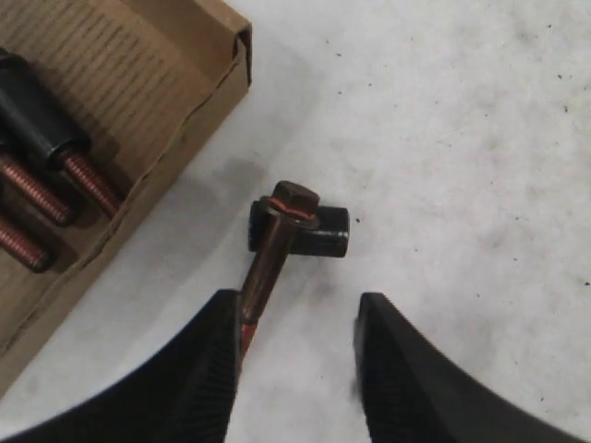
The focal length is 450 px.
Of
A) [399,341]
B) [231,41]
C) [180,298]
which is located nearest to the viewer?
[399,341]

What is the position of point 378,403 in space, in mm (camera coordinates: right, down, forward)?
(17, 43, 98)

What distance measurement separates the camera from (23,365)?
6.01 inches

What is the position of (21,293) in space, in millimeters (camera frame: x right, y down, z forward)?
(-95, 32, 160)

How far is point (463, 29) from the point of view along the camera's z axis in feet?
0.597

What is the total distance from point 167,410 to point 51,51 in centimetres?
15.4

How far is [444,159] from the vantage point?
0.575ft

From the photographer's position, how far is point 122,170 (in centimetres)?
16.6

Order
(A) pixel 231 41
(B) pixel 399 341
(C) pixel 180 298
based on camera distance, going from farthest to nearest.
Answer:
1. (C) pixel 180 298
2. (A) pixel 231 41
3. (B) pixel 399 341

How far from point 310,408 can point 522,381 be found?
7.7cm

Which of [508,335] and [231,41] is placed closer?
[231,41]

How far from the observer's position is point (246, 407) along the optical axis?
0.527ft

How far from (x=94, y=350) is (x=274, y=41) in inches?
5.15

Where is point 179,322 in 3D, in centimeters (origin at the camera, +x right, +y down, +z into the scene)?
(-4.2, 4.3, 16.3)

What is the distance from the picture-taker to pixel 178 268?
0.543 ft

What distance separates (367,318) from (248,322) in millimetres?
56

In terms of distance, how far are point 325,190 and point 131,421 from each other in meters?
0.119

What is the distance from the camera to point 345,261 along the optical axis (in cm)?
16.9

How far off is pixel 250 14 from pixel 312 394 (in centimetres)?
14.4

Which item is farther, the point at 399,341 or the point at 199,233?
the point at 199,233

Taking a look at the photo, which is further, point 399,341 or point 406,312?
point 406,312

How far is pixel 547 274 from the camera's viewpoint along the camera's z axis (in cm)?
17.2

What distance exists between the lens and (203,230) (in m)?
0.168
